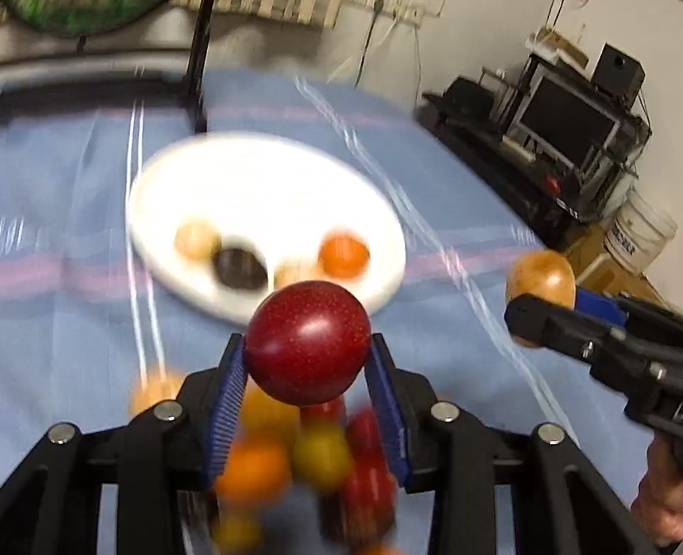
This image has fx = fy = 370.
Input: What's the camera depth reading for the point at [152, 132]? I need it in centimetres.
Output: Looks like 40.9 cm.
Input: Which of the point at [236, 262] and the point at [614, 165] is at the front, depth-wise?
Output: The point at [236, 262], I think.
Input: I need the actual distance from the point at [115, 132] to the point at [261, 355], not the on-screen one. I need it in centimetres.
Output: approx 43.3 cm
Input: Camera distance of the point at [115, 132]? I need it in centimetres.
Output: Roughly 37.8 cm.
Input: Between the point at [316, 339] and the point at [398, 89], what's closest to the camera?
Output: The point at [316, 339] is closer to the camera.
